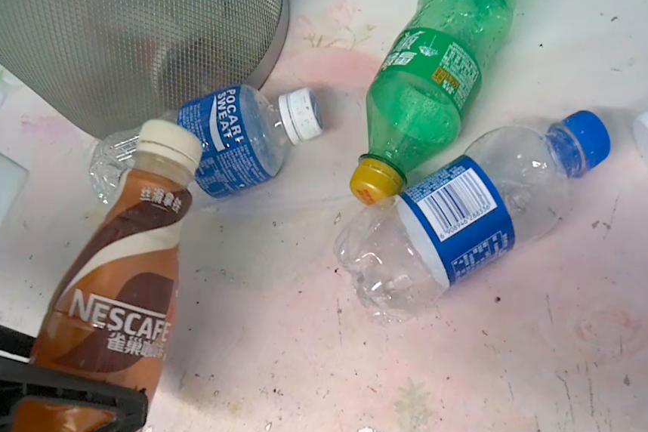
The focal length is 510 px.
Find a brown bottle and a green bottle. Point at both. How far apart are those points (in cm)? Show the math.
Brown bottle: pixel (106, 331), depth ≈ 23.5 cm
Green bottle: pixel (428, 80), depth ≈ 29.3 cm
Gap across the image ≈ 20.6 cm
Depth gap = 29.3 − 23.5 = 5.8 cm
Straight-line distance = √(gap across the image² + depth gap²) = √(20.6² + 5.8²) = 21.4 cm
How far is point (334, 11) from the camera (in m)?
0.422
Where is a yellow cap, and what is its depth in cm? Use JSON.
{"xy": [378, 180], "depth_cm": 29.9}
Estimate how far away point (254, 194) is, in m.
0.379
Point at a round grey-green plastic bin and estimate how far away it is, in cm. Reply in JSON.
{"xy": [141, 20], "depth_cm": 33.0}
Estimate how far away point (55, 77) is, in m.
0.351
